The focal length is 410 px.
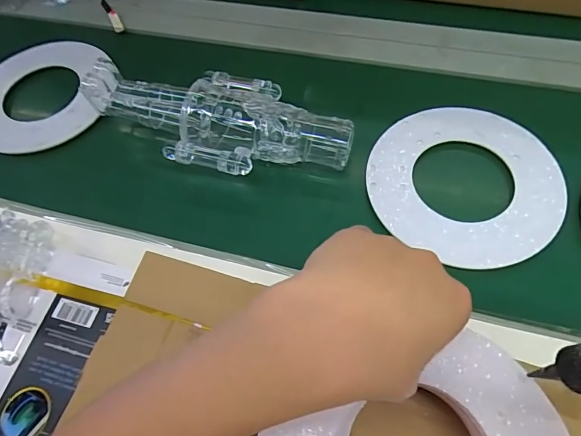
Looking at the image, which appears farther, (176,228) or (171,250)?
(176,228)

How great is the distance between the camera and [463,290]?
0.226 metres

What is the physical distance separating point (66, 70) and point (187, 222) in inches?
11.01

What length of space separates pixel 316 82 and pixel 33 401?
1.472ft

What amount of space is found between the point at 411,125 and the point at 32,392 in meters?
0.459

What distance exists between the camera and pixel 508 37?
51.9 centimetres

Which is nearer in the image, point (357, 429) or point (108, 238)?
point (357, 429)

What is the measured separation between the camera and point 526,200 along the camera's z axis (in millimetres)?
415

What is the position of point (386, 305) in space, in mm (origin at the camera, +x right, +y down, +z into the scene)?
(43, 39, 187)

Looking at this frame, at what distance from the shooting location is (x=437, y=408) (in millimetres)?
328

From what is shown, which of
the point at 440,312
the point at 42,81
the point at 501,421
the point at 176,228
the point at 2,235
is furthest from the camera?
the point at 42,81

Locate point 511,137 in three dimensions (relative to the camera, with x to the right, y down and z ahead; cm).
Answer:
(24.0, -8.7, 44.9)

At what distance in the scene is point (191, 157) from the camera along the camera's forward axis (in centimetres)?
44.1

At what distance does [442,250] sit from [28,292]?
1.306ft

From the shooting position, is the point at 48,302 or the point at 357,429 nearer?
the point at 357,429

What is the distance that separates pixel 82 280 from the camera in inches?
16.44

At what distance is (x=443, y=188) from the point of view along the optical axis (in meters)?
0.432

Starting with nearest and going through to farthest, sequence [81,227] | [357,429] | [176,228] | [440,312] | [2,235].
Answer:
1. [440,312]
2. [357,429]
3. [2,235]
4. [81,227]
5. [176,228]

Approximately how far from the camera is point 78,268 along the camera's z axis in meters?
0.423

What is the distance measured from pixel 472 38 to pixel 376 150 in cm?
21.2

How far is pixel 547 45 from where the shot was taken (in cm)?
51.6

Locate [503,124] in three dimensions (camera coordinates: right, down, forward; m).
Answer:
(0.236, -0.104, 0.459)

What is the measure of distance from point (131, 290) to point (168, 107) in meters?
0.214
